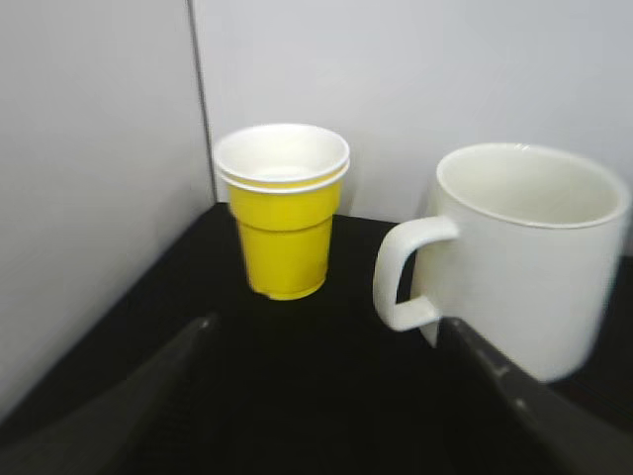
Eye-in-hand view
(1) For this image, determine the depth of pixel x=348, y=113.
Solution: About 53.5 cm from the camera.
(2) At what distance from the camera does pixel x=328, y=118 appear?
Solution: The camera is 54.2 cm from pixel x=328, y=118.
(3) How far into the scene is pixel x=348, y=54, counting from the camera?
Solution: About 50.5 cm.
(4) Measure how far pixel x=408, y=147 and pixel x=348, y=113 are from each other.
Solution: Straight line: 7.7 cm.
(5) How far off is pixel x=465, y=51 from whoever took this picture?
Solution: About 46.9 cm.
